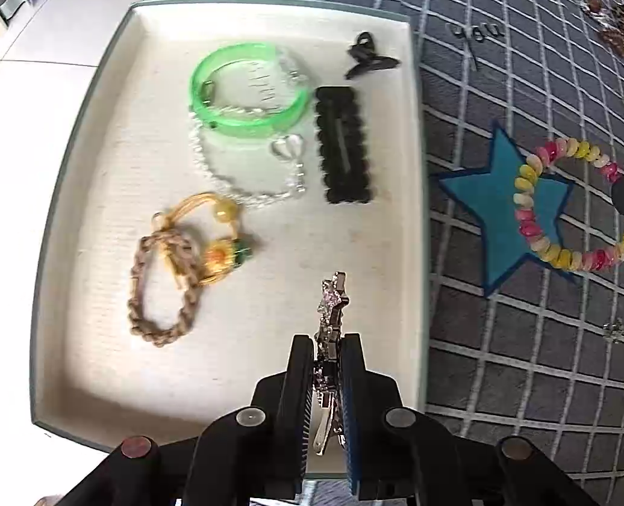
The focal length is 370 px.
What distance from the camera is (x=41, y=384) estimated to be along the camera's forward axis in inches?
5.99

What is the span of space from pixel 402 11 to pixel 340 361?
0.972 ft

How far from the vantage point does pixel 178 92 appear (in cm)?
22.4

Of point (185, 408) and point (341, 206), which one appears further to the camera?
point (341, 206)

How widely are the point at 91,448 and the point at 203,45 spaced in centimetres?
26.9

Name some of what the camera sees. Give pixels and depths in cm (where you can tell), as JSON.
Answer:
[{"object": "silver star hair clip", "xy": [331, 313]}, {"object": "yellow corded charm bracelet", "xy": [215, 235]}, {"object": "black scalloped hair clip", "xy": [343, 142], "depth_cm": 21.9}]

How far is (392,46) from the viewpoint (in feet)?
0.763

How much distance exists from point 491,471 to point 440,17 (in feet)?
1.109

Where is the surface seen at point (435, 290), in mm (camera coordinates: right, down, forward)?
(75, 23, 215)

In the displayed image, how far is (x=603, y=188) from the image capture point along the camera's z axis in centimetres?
24.8

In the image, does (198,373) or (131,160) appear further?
(131,160)

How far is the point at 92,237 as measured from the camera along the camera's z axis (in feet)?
0.655

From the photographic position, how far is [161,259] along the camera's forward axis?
0.648ft

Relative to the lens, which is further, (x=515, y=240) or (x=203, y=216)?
(x=515, y=240)

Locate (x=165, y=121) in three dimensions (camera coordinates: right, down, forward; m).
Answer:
(-0.097, -0.086, 0.219)

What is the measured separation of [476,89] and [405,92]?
75 mm

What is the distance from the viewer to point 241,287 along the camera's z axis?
0.199m

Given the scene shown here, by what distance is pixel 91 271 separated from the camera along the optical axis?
19.5cm
